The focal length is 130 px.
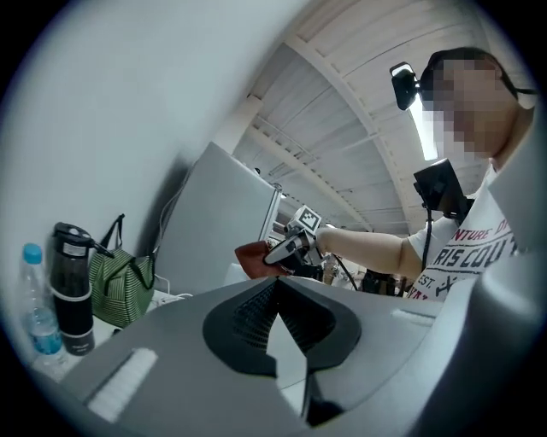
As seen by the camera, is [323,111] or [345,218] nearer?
[323,111]

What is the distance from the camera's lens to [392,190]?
2217mm

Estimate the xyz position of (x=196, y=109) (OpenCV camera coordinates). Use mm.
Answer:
(-357, -490, 438)

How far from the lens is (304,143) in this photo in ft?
6.804

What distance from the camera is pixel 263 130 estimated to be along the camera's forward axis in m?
2.025

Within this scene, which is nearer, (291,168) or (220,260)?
(220,260)

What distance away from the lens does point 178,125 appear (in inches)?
15.07

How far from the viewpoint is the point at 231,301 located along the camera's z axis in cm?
6.5

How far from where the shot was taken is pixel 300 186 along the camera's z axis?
3.440m

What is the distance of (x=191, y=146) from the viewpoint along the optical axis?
65.6cm

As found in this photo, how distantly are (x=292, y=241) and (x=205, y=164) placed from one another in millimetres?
548

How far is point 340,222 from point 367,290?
2425 mm

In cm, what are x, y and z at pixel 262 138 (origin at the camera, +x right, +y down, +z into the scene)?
(-20.5, -141.3, 214.2)

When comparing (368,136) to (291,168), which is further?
(291,168)

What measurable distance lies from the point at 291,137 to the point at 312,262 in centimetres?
227.0

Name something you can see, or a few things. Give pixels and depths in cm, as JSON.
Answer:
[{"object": "cloth", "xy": [249, 259], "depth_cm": 30.2}]

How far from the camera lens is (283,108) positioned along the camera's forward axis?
154.2 centimetres

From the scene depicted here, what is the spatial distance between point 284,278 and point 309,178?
2847 mm
